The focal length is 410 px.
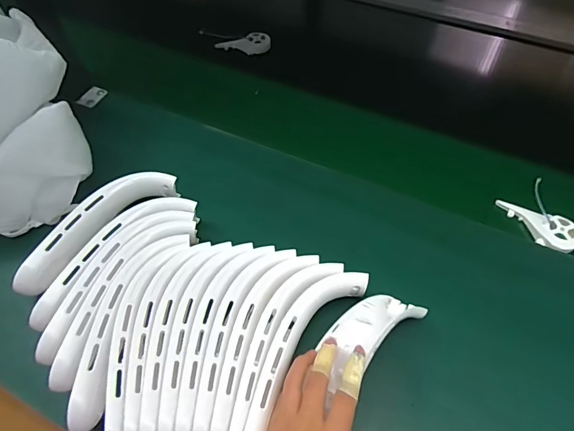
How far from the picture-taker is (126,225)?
44.6 centimetres

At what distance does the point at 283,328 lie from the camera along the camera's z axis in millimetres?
376

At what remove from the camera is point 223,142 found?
0.59 m

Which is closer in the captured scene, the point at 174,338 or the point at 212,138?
the point at 174,338

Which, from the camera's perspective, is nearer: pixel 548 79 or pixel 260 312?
pixel 260 312

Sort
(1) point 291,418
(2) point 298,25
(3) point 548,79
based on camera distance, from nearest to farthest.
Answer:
1. (1) point 291,418
2. (2) point 298,25
3. (3) point 548,79

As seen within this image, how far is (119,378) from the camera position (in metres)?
0.35

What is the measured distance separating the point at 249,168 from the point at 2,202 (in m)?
0.30

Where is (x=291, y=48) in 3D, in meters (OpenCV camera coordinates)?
(0.016, -0.551, 1.339)

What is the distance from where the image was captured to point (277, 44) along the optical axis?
4.316ft

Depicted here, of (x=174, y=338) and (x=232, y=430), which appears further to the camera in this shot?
(x=174, y=338)

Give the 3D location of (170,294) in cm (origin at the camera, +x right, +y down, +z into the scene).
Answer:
(-11.4, 7.8, 39.9)

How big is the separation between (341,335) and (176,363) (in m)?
0.15

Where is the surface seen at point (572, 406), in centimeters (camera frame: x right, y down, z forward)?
(27.3, 18.2, 38.9)

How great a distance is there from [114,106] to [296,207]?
1.132 feet

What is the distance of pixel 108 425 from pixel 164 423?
4.9cm

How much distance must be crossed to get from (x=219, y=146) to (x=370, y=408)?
0.39 meters

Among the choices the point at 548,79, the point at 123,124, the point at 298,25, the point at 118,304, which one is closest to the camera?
the point at 118,304

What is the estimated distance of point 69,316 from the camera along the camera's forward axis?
38.7cm

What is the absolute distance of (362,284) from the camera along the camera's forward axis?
0.41 meters

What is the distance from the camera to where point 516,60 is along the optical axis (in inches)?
68.87

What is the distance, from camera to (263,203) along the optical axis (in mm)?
546

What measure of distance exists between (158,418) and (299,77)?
1.25 meters
